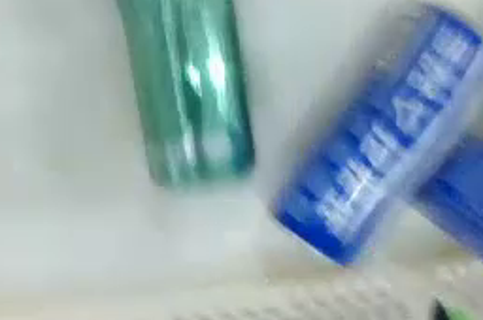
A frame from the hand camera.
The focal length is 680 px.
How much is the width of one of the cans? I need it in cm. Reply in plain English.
About 5.7cm.

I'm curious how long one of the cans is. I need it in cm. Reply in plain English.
Looks like 12.9cm.

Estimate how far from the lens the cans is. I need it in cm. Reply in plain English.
Around 30.9cm.

